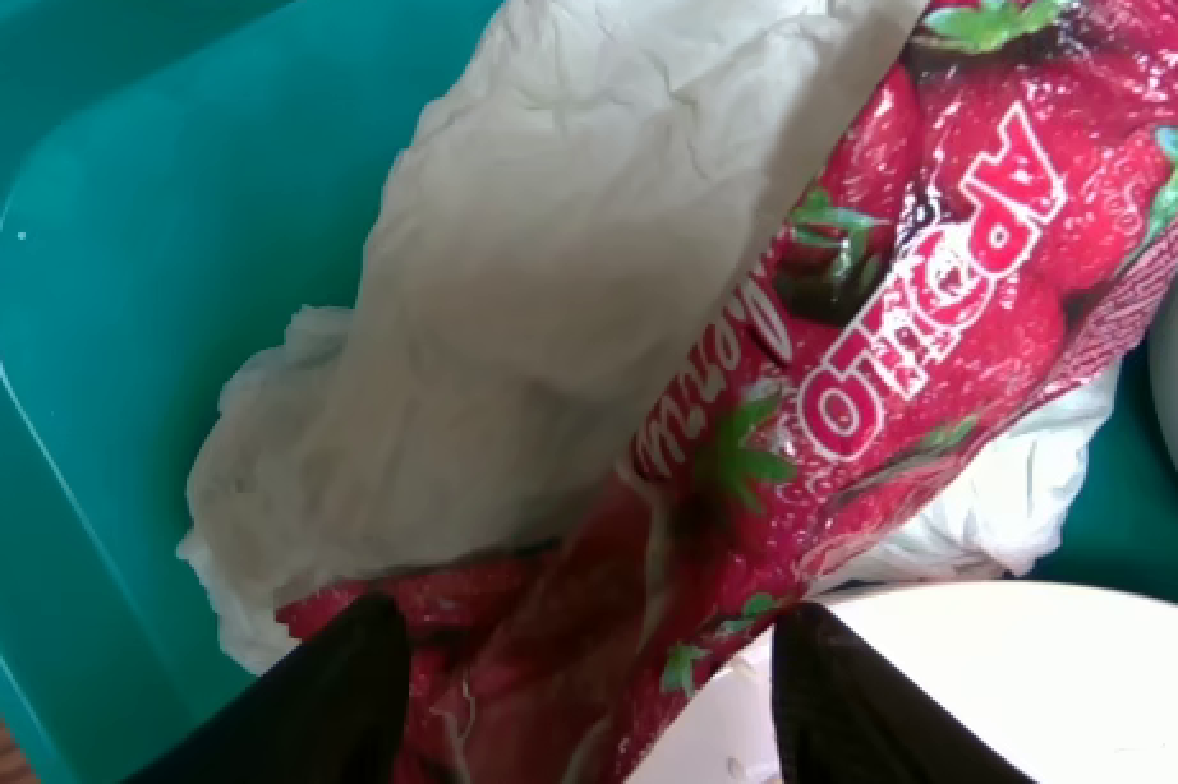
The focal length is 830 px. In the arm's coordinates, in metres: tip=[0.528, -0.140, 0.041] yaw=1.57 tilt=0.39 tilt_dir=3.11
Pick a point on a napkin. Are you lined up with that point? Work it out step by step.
Napkin: at (540, 238)
Where the gripper would land: (587, 635)
Error right in the image ≈ -0.006 m
Error up in the image ≈ 0.045 m
Image right, in the arm's axes = (cos(yaw), sin(yaw)) = (cos(1.57), sin(1.57)) = (0.001, 1.000)
Image up, in the arm's axes = (-sin(yaw), cos(yaw)) = (-1.000, 0.001)
Move = error right × image right + error up × image up = -0.006 × (0.001, 1.000) + 0.045 × (-1.000, 0.001) = (-0.045, -0.006) m
Target = tip + move = (0.528, -0.140) + (-0.045, -0.006) = (0.483, -0.146) m
Distance to move = √((-0.045)² + (-0.006)²) = 0.045 m
Lined up (within 0.02 m)? 0.045 ≥ 0.02, so no
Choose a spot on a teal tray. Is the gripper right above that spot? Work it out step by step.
Teal tray: at (57, 238)
Where the gripper would land: (587, 635)
Error right in the image ≈ -0.084 m
Error up in the image ≈ 0.047 m
Image right, in the arm's axes = (cos(yaw), sin(yaw)) = (cos(1.57), sin(1.57)) = (0.001, 1.000)
Image up, in the arm's axes = (-sin(yaw), cos(yaw)) = (-1.000, 0.001)
Move = error right × image right + error up × image up = -0.084 × (0.001, 1.000) + 0.047 × (-1.000, 0.001) = (-0.047, -0.084) m
Target = tip + move = (0.528, -0.140) + (-0.047, -0.084) = (0.481, -0.224) m
Distance to move = √((-0.047)² + (-0.084)²) = 0.096 m
Lined up (within 0.02 m)? 0.096 ≥ 0.02, so no
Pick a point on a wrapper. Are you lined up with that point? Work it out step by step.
Wrapper: at (928, 287)
Where the gripper would land: (587, 635)
Error right in the image ≈ 0.030 m
Error up in the image ≈ 0.040 m
Image right, in the arm's axes = (cos(yaw), sin(yaw)) = (cos(1.57), sin(1.57)) = (0.001, 1.000)
Image up, in the arm's axes = (-sin(yaw), cos(yaw)) = (-1.000, 0.001)
Move = error right × image right + error up × image up = 0.030 × (0.001, 1.000) + 0.040 × (-1.000, 0.001) = (-0.040, 0.030) m
Target = tip + move = (0.528, -0.140) + (-0.040, 0.030) = (0.488, -0.110) m
Distance to move = √((-0.040)² + 0.030²) = 0.050 m
Lined up (within 0.02 m)? 0.050 ≥ 0.02, so no
